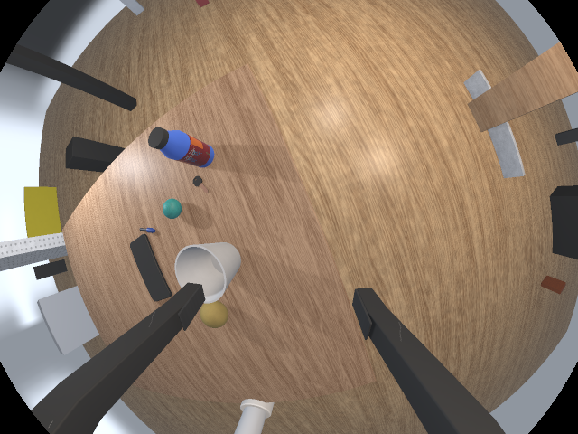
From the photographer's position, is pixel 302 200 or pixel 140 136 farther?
pixel 140 136

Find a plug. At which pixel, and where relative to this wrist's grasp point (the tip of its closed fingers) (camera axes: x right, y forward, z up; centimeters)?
(148, 230), offset (-30.4, 27.4, 1.2)

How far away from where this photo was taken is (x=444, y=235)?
0.949 meters

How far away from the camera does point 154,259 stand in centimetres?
37.8

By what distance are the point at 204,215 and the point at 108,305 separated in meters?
0.545

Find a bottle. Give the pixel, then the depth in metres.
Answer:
(181, 146), 0.252 metres

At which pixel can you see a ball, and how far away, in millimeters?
(214, 314), 318 millimeters

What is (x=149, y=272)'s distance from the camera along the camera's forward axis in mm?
381

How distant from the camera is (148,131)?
0.368 m

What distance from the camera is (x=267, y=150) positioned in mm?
335

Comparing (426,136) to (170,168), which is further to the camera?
(426,136)

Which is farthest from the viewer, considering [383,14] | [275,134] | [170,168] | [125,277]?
[383,14]

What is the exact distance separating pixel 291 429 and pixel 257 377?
1.912 metres

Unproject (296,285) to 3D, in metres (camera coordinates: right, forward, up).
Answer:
(0.014, 0.344, -0.122)

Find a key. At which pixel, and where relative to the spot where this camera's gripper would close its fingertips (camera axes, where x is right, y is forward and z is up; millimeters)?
(199, 183), offset (-164, 257, 105)

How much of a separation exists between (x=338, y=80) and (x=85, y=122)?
275.8cm

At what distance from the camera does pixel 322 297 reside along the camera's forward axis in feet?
1.114

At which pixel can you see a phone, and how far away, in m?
[150,268], 0.380 m

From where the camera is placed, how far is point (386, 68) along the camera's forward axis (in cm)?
92.1

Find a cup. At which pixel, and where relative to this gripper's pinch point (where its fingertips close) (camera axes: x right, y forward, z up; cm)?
[208,268], offset (-14.3, 24.8, -5.4)

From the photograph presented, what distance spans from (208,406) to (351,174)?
8.206 feet

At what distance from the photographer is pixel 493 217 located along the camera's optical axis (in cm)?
87.8

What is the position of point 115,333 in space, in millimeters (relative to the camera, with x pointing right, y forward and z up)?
(-636, 449, -425)
